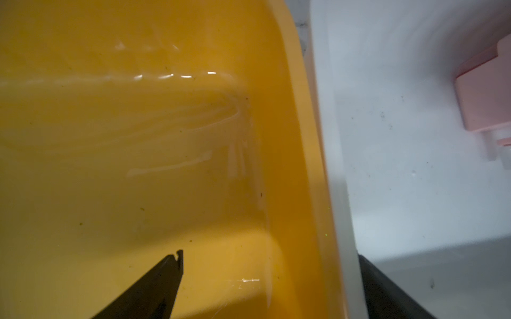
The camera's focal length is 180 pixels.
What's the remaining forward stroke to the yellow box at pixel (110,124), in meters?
0.063 meters.
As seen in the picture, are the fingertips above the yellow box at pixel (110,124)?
No.
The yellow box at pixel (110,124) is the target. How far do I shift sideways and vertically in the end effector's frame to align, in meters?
Left by 0.108 meters, up by 0.053 meters.
